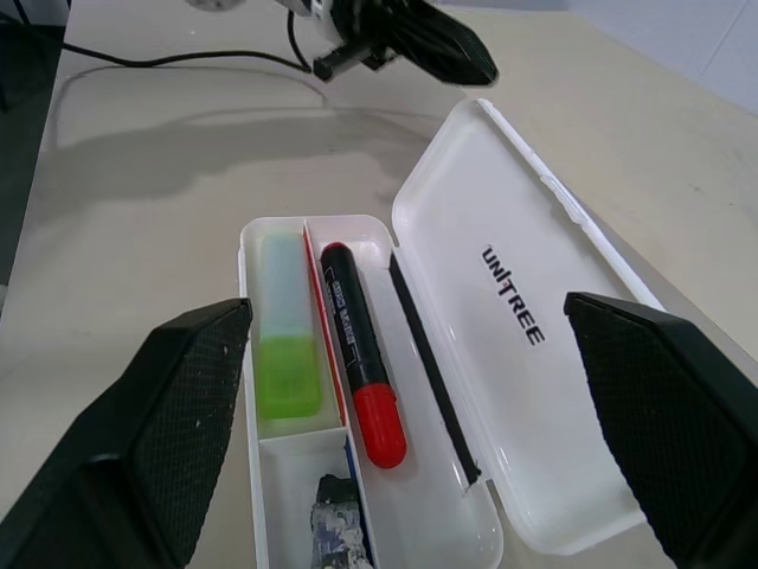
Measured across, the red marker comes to 1.7 centimeters.
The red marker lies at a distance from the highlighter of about 3.7 centimeters.
